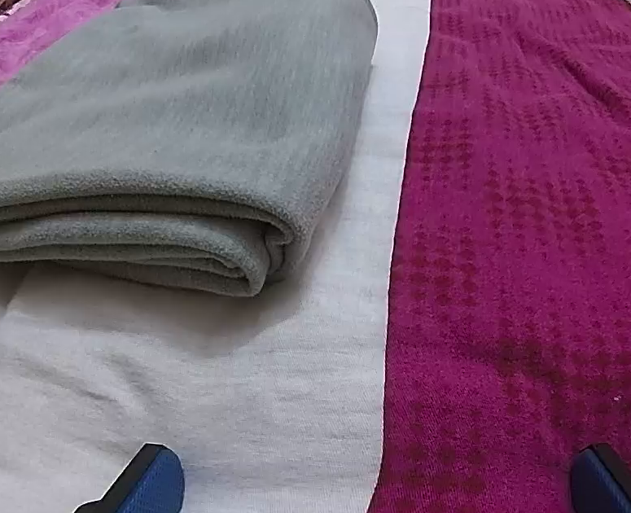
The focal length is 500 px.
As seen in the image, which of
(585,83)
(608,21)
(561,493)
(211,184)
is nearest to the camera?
(561,493)

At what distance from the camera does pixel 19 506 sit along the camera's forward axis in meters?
0.089

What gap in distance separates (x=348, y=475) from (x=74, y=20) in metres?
0.556

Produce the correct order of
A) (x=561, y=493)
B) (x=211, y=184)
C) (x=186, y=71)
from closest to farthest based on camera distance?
(x=561, y=493) → (x=211, y=184) → (x=186, y=71)

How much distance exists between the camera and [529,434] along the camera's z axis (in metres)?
0.093

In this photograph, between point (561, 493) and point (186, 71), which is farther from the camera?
point (186, 71)

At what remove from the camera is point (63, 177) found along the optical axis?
0.393ft

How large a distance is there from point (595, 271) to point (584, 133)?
3.17 inches

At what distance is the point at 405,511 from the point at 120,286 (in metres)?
0.095

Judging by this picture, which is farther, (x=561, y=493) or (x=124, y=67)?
(x=124, y=67)

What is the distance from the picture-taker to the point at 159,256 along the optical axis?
0.387ft

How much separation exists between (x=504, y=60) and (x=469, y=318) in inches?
7.11

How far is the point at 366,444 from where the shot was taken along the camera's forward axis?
0.094m

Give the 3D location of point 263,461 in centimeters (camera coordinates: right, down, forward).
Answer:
(-1.1, 3.9, 9.2)

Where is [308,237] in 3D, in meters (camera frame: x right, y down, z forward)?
(-0.002, -0.004, 0.118)

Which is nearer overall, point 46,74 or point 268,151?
point 268,151

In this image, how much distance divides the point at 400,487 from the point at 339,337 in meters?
0.038

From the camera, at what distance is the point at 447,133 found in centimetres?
17.4

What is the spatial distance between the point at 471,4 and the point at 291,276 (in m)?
0.296

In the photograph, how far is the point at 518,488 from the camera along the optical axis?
8.5cm

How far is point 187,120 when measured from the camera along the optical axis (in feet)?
0.479

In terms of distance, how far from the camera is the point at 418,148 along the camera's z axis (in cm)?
16.9

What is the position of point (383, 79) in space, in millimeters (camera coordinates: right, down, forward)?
(29, -82, 220)
